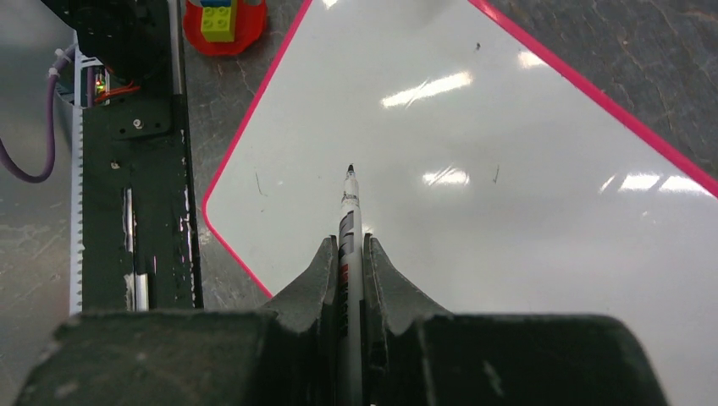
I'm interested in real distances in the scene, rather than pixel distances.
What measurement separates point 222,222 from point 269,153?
9.4cm

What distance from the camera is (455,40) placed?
21.8cm

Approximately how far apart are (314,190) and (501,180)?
0.461 feet

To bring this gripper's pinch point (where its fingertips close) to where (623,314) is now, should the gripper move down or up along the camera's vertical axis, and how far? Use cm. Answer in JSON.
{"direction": "down", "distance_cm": 4.9}

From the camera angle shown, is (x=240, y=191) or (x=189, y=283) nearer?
(x=240, y=191)

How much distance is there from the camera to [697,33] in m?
0.459

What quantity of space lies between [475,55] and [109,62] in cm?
37.8

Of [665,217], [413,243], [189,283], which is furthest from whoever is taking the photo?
[189,283]

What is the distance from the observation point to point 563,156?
0.686ft

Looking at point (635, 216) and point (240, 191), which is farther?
point (240, 191)

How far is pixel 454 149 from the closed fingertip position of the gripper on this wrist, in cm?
12.0

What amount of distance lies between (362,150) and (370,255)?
0.526 feet

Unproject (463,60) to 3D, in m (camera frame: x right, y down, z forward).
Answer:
(0.064, -0.087, 0.220)

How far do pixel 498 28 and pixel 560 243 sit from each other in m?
0.132

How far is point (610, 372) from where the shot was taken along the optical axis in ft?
0.100

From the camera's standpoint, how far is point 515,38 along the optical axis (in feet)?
0.669

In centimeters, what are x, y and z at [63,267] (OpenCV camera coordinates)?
(-30.8, 6.7, 38.1)

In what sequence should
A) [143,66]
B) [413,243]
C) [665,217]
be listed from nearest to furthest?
[665,217] → [413,243] → [143,66]

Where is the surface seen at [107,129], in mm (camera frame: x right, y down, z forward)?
(-287, -86, 418)

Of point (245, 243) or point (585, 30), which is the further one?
point (585, 30)

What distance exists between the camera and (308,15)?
0.258 m

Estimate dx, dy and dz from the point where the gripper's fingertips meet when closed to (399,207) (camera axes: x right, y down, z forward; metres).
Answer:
(0.032, -0.014, 0.114)

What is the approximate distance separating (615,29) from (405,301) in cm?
55.3

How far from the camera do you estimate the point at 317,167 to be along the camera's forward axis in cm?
28.7

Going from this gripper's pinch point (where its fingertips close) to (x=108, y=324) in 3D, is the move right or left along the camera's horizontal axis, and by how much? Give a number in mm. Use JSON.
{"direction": "left", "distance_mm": 21}

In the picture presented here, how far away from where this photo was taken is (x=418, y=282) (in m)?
0.271

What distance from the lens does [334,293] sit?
0.086m
